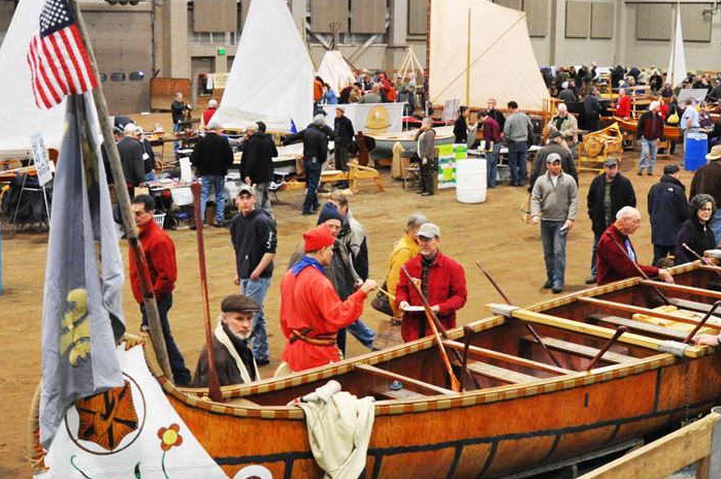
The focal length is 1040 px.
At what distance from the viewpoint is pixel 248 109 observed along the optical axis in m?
18.9

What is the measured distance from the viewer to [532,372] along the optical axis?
7.75m

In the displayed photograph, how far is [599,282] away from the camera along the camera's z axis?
9.88 metres

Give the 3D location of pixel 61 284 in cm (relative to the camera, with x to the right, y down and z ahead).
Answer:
(-142, 21, 502)

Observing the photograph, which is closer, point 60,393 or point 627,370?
point 60,393

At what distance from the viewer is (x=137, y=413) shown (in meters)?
5.21

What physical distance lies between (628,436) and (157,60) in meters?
29.9

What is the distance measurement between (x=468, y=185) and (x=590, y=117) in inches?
310

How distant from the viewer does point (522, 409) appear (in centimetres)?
641

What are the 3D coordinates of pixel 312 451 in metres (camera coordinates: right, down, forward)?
(-0.26, 1.14, 5.67)

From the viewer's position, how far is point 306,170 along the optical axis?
1832 centimetres

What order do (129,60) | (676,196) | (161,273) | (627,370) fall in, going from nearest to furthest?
1. (627,370)
2. (161,273)
3. (676,196)
4. (129,60)

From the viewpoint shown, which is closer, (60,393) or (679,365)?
(60,393)

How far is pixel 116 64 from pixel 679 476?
30267mm

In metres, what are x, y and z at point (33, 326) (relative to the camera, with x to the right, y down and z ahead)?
(-3.59, 0.95, 11.66)

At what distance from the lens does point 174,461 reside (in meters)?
5.27

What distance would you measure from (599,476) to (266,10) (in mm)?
15528

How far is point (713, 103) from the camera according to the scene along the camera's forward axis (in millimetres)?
30618

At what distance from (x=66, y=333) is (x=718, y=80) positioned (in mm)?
35904

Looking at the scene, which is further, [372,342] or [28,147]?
[28,147]

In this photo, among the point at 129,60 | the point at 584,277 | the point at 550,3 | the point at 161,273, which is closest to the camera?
the point at 161,273

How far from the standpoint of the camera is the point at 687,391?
24.3 feet

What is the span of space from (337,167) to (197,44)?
16.0m
